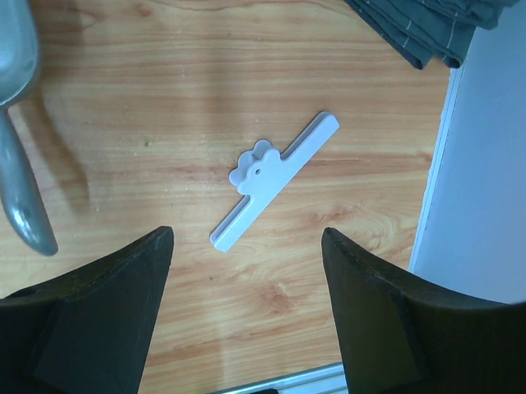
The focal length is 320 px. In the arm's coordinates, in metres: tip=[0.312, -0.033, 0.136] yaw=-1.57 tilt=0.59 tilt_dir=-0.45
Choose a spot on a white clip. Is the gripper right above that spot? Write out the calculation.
White clip: pixel (264, 171)
Going straight down, the gripper lands at: (210, 169)
Offset right in the image ~ 0.040 m
Offset up in the image ~ 0.000 m
Image right, in the arm's axes = (cos(yaw), sin(yaw)) = (cos(-1.57), sin(-1.57)) = (0.001, -1.000)
Image up, in the arm's axes = (-sin(yaw), cos(yaw)) = (1.000, 0.001)
Move = offset right * image right + offset up * image up = 0.040 * (0.001, -1.000) + 0.000 * (1.000, 0.001) = (0.000, -0.040) m
Target = tip + move = (0.312, -0.033) + (0.000, -0.040) = (0.312, -0.073) m
Distance to move = sqrt(0.000**2 + (-0.040)**2) = 0.040 m
Lined up (within 0.02 m)? 0.040 >= 0.02, so no
